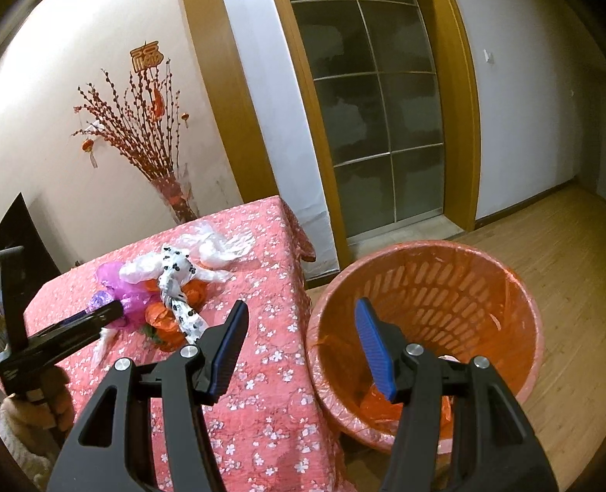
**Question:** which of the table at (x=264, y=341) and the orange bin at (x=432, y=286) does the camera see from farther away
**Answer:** orange bin

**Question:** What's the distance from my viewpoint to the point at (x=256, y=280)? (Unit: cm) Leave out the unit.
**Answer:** 32.1

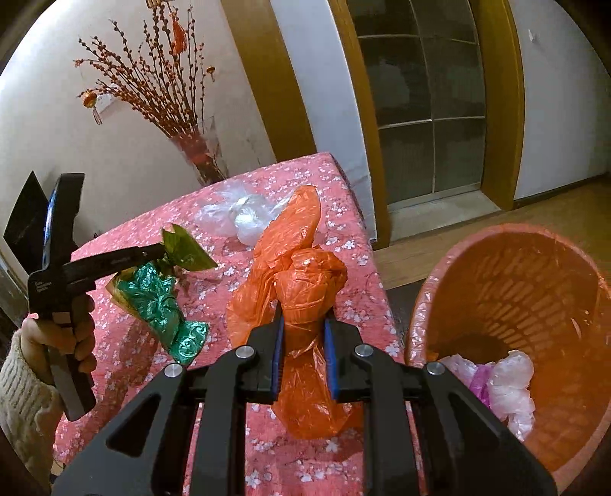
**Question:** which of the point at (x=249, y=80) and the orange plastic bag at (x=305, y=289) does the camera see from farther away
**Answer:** point at (x=249, y=80)

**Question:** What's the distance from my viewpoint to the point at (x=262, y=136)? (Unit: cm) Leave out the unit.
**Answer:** 81.6

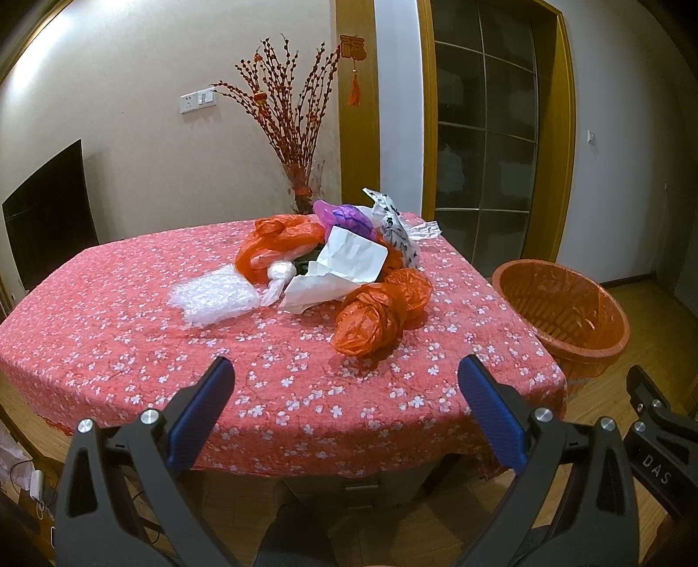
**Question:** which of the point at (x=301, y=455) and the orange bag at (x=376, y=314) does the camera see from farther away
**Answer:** orange bag at (x=376, y=314)

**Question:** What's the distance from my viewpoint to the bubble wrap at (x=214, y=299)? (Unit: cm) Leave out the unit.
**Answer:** 28.7

